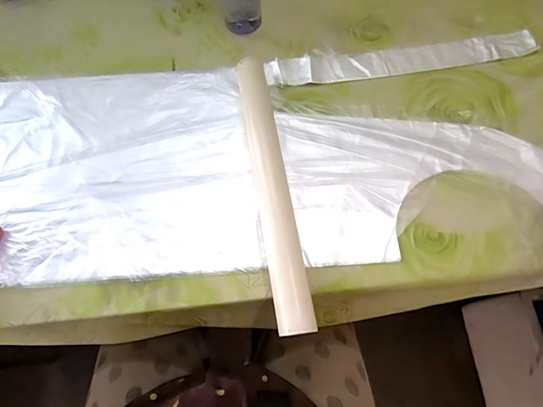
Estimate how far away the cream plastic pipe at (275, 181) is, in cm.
42.6
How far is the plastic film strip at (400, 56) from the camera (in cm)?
50.7
